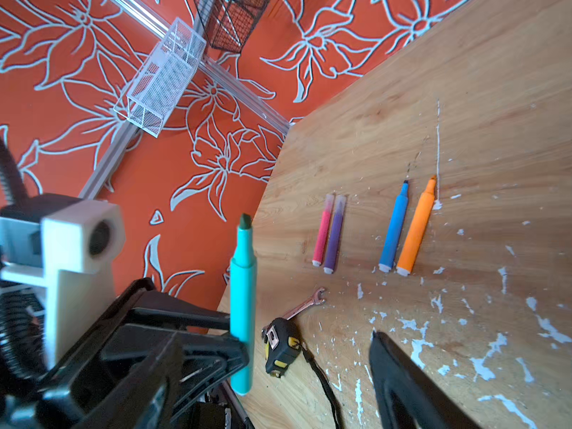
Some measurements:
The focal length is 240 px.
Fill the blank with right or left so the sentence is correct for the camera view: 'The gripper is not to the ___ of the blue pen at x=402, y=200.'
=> Right.
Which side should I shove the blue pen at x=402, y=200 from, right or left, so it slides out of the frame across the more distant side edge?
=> Right.
